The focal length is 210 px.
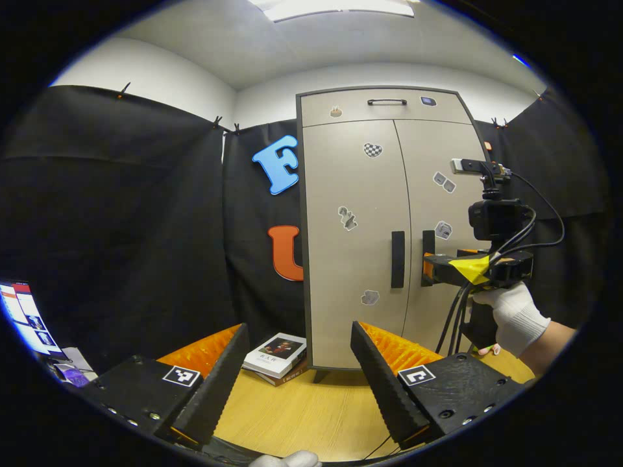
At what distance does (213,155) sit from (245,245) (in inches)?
24.09

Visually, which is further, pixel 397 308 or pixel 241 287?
pixel 241 287

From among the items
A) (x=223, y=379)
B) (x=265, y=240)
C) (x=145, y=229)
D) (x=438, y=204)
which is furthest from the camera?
(x=265, y=240)

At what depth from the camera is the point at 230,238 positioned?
3.626ft

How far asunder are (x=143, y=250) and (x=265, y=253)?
0.62m

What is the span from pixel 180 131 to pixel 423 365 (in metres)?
1.22

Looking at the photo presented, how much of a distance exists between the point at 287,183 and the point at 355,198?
0.67 meters

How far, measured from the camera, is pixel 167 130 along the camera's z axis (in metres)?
0.72

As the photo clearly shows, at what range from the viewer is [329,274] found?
1.672ft

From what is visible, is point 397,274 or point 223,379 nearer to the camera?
point 223,379

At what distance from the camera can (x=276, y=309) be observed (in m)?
1.07

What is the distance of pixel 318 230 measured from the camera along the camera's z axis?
0.51m

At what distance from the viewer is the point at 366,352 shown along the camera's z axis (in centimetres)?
10.9

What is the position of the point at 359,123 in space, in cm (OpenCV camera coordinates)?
(13.3, -33.9, 48.1)

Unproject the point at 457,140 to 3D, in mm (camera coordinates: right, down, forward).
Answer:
(408, -295, 415)

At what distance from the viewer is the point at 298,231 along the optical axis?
1.05 m

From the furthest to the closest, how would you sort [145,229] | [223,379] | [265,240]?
1. [265,240]
2. [145,229]
3. [223,379]

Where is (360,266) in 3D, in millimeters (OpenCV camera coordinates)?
(120, 91, 492)

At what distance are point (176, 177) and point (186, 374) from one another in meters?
1.01

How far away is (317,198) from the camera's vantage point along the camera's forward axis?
0.51 m

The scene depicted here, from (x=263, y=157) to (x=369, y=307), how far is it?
3.368 ft

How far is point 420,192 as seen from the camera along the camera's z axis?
0.45m
